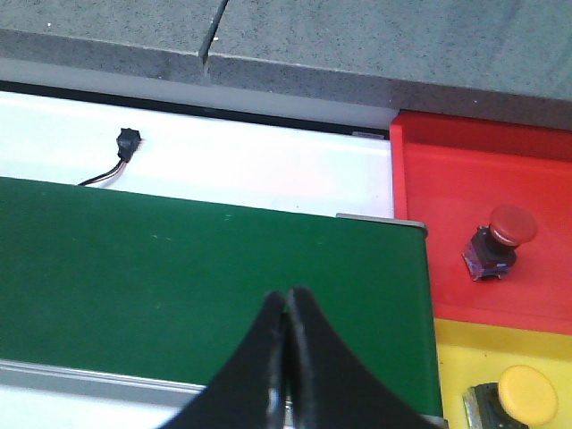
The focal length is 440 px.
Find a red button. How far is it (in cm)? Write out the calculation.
Location: (513, 225)
Edge pixels: (513, 206), (513, 246)
Size in pixels = 246 - 206 = 40 px
True size ~ 3.6 cm
Distance = focal length * true size / size in pixels = 440 * 3.6 / 40 = 39.6 cm
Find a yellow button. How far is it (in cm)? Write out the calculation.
Location: (527, 393)
Edge pixels: (508, 414), (545, 377)
Size in pixels = sqrt((545 - 508)**2 + (414 - 377)**2) = 52 px
True size ~ 3.6 cm
Distance = focal length * true size / size in pixels = 440 * 3.6 / 52 = 30.5 cm
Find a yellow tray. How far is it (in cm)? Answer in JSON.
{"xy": [475, 352], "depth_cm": 38.2}
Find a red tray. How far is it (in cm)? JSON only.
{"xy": [459, 167], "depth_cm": 51.3}
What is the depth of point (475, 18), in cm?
53.7
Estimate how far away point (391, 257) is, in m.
0.356
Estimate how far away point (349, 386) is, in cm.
7.0
